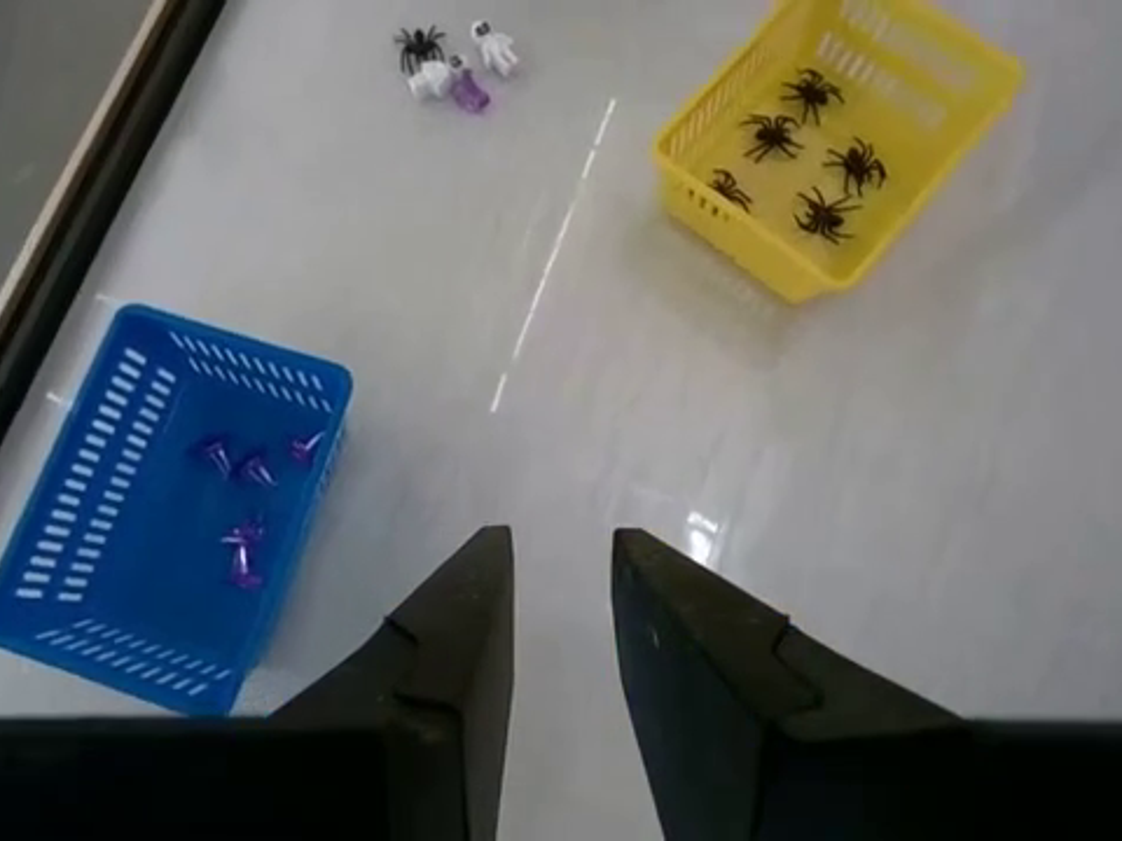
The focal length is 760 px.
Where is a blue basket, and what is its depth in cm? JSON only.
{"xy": [111, 603], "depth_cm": 35.2}
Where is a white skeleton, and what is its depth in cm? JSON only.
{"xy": [496, 45], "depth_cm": 41.6}
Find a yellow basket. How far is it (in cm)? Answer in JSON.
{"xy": [926, 80], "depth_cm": 38.1}
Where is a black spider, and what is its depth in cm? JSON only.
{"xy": [812, 92], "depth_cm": 40.9}
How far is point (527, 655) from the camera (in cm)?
35.0
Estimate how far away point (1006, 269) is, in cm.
38.7
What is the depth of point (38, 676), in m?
0.354
